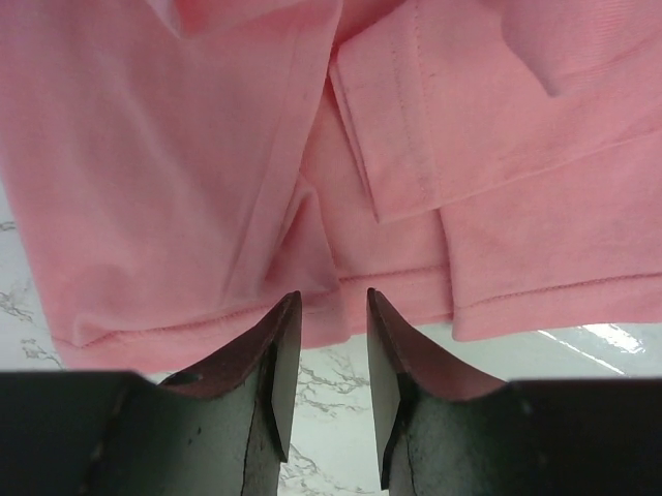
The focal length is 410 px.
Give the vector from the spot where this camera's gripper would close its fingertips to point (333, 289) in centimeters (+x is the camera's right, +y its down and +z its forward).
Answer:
(0.0, -0.3, 1.1)

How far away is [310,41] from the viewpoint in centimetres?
12.1

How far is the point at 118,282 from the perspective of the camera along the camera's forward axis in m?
0.164

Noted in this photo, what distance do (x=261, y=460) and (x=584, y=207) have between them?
14.2 centimetres

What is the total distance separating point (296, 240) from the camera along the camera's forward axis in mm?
153

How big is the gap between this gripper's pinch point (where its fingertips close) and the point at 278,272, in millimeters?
25

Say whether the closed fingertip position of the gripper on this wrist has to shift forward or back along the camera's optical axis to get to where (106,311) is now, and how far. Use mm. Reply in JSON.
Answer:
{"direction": "forward", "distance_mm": 21}

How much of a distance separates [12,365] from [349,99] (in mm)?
193

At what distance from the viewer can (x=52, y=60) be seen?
0.123m

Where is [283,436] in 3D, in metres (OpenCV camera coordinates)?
(-0.014, 0.049, 0.105)

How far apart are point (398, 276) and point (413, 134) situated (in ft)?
0.187

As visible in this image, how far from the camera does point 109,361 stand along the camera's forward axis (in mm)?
184

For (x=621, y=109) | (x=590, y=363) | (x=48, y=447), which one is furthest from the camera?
(x=590, y=363)

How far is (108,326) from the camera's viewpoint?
174mm

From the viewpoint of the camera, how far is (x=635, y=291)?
171mm

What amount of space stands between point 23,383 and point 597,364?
8.83 inches

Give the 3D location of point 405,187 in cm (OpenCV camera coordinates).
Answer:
(2.5, -2.2, 14.5)

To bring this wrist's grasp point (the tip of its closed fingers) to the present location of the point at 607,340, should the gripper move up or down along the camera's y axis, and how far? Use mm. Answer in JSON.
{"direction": "down", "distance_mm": 23}

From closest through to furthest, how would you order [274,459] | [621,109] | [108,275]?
[274,459] < [621,109] < [108,275]

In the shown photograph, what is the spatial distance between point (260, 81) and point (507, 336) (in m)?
0.147

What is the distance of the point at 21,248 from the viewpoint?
0.156 metres

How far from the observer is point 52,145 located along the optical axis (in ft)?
0.445

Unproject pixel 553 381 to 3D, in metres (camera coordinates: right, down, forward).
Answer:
(0.018, 0.011, 0.034)

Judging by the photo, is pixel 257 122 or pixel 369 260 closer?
pixel 257 122

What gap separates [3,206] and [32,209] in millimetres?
11

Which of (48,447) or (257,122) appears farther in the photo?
(257,122)
